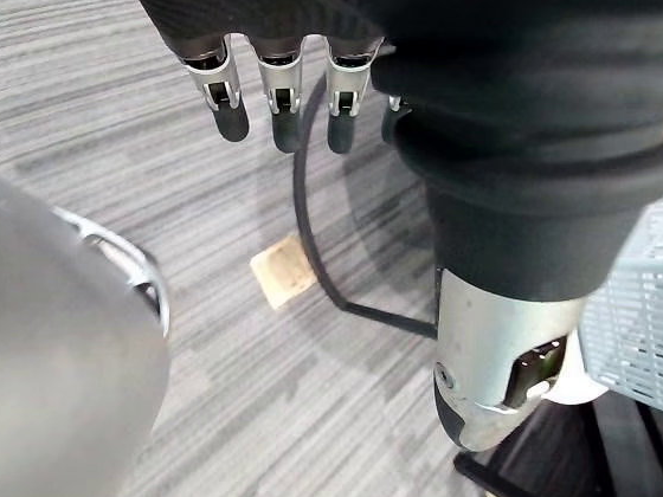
Operator: How wide is the small tan square at (296, 278), so I know how far to open the claw?
Robot: 8.7 cm
Operator: distance from camera to the small tan square at (296, 278)?
Robot: 59.7 cm
